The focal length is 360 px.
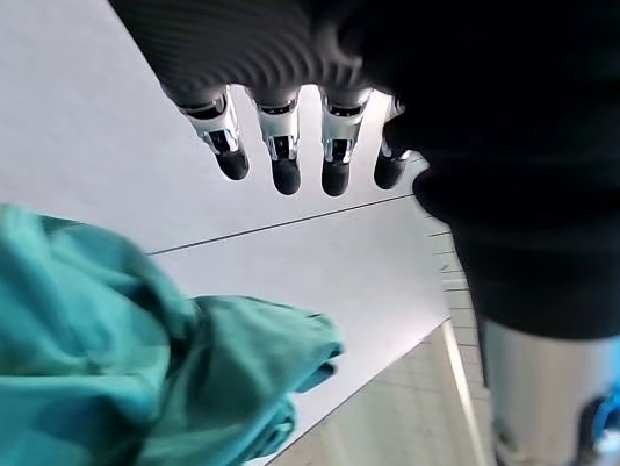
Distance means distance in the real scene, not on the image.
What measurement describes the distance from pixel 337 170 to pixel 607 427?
159 millimetres

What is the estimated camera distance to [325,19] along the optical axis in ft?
0.260

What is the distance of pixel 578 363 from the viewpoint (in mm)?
74

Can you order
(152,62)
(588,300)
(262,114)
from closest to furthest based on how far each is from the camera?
1. (588,300)
2. (152,62)
3. (262,114)

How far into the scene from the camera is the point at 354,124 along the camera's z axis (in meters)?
0.172

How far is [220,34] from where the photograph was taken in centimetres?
9.3

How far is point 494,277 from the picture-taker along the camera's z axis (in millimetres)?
80

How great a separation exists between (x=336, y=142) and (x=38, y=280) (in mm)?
149

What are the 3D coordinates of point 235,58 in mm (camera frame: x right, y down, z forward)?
(-21, -48, 102)

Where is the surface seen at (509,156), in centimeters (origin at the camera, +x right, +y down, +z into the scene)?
(3.6, -1.4, 6.5)

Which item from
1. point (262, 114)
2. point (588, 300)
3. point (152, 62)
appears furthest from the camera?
point (262, 114)

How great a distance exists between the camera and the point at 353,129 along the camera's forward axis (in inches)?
6.90

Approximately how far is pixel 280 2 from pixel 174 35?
0.102ft

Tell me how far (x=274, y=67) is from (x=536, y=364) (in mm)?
100

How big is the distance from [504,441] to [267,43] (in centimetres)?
16.5

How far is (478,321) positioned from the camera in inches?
3.81

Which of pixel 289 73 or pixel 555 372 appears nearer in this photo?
pixel 555 372

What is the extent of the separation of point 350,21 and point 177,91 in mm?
73

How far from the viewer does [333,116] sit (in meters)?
0.156

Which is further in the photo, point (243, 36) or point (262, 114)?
point (262, 114)

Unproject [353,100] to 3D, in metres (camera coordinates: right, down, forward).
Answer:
(0.016, -0.049, 0.135)

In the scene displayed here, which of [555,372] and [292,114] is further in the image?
[292,114]

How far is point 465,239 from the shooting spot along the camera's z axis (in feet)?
0.262
